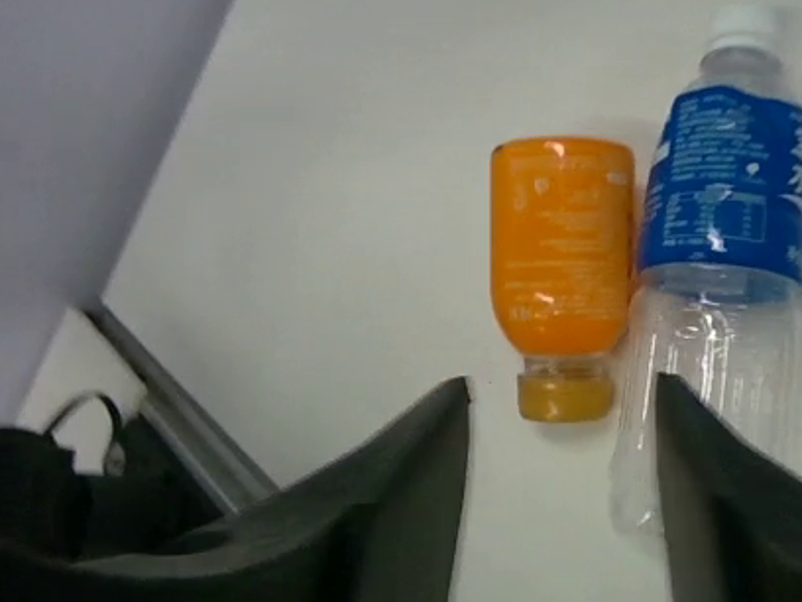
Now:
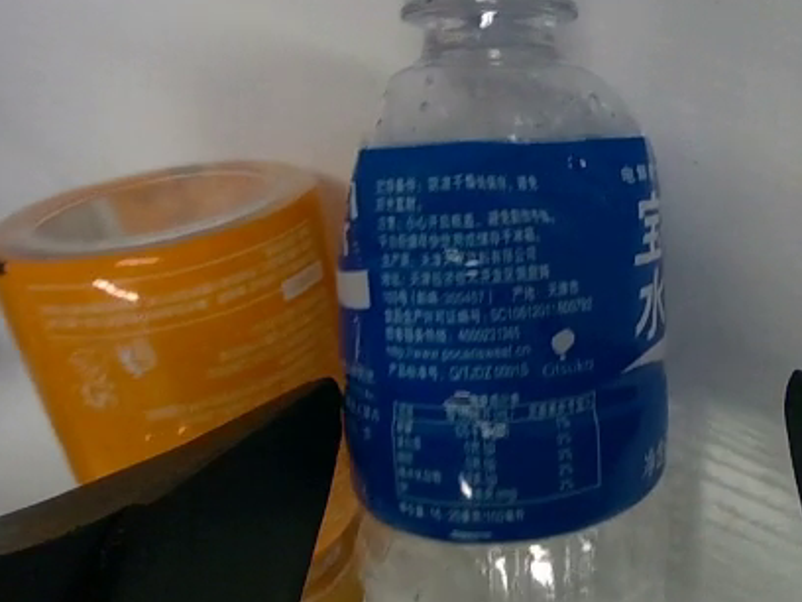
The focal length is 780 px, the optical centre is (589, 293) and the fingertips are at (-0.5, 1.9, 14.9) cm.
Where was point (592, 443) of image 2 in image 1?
[761, 219]
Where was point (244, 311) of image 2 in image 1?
[589, 175]
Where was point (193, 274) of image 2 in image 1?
[576, 151]
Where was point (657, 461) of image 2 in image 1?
[796, 257]
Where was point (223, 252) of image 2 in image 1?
[591, 146]
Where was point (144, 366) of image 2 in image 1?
[543, 189]
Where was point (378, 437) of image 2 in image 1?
[659, 214]
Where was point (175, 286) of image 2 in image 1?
[568, 154]
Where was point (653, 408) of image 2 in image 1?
[796, 227]
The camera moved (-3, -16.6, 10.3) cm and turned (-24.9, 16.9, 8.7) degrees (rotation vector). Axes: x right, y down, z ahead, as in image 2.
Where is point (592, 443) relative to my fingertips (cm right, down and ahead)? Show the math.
In image 1: (761, 219)
Lens distortion: small
Without the rotation = (761, 219) rotated by (24.9, -16.9, -8.7) degrees = (490, -170)
Parallax in y = -170 - 443 = -613 px
Pixels from centre = -170 - 293 = -463 px
Depth = (focal length · move down - pixels from centre · move ahead) / parallax = (780 · (-16.6) - (-463) · 10.3) / (-613) = (-12948 - (-4768.9)) / (-613) = -8179.1 / (-613) = 13.3 cm
Right of the camera = (x - centre x) · depth / focal length = (592 - 589) · 13.3 / 780 = 0.1 cm
Down from the camera = (y - centre y) · depth / focal length = (443 - 293) · 13.3 / 780 = 2.6 cm
From the fingertips = (right, down, depth) - fingertips = (0.1, 2.6, 13.3) - (-0.5, 1.9, 14.9) = (0.6, 0.7, -1.6) cm
Between the fingers? yes
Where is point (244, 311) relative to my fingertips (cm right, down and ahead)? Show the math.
In image 1: (589, 175)
Lens distortion: small
Without the rotation = (589, 175) rotated by (24.9, -16.9, -8.7) degrees = (272, -221)
Parallax in y = -221 - 311 = -532 px
Pixels from centre = -221 - 293 = -514 px
Depth = (focal length · move down - pixels from centre · move ahead) / parallax = (780 · (-16.6) - (-514) · 10.3) / (-532) = (-12948 - (-5294.2)) / (-532) = -7653.8 / (-532) = 14.4 cm
Right of the camera = (x - centre x) · depth / focal length = (244 - 589) · 14.4 / 780 = -6.4 cm
Down from the camera = (y - centre y) · depth / focal length = (311 - 293) · 14.4 / 780 = 0.3 cm
From the fingertips = (right, down, depth) - fingertips = (-6.4, 0.3, 14.4) - (-0.5, 1.9, 14.9) = (-5.9, -1.6, -0.5) cm
Between the fingers? no
